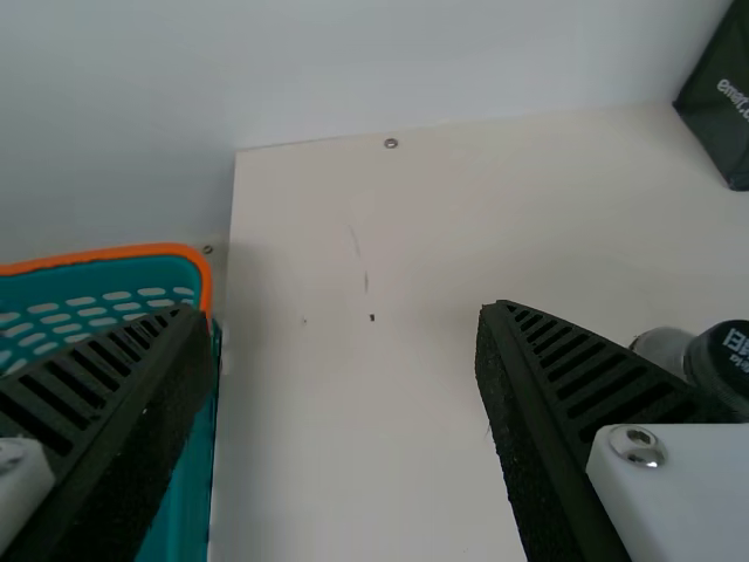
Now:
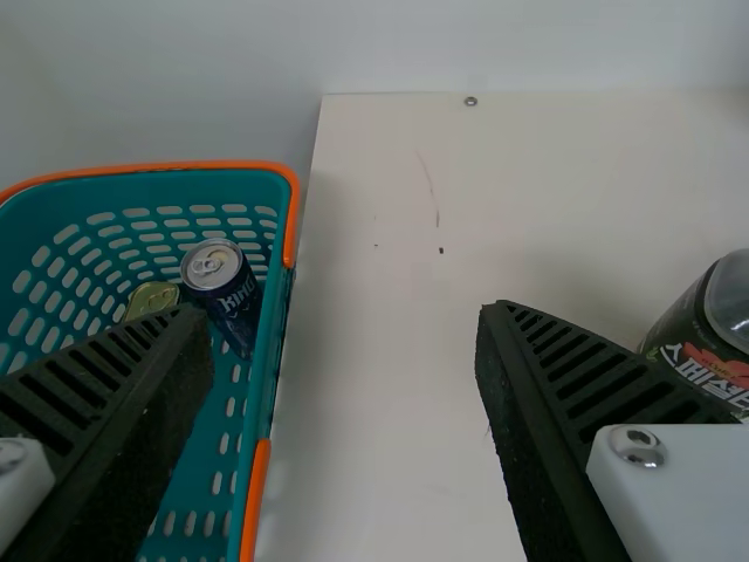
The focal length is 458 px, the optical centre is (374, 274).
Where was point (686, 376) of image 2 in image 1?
hidden
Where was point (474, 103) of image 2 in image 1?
[394, 145]
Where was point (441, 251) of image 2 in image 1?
[372, 317]
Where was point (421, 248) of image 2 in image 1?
[351, 318]
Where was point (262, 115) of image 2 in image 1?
[177, 176]
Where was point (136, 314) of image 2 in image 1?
hidden
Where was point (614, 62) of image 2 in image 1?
[529, 92]
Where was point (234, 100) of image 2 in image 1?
[143, 165]
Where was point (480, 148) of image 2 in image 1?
[404, 195]
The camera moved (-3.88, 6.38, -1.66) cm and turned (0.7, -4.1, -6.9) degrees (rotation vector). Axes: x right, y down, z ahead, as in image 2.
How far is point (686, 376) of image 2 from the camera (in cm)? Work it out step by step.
In image 1: hidden, so can't triangulate
Depth ≈ 25.7 cm
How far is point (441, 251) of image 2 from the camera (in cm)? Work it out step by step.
In image 1: (372, 317)
Lens distortion: small
With the camera's turn undone = (372, 317) rotated by (-0.7, 4.1, 6.9) degrees = (399, 324)
Parallax in y = 324 − 251 = 73 px
Pixels from centre = 324 − 274 = 50 px
Depth = (focal length × move down − pixels from centre × move ahead) / parallax = (458 × 6.38 − 50 × (-1.66)) / 73 = (2922.04 − (-83)) / 73 = 3005.04 / 73 = 41.2 cm
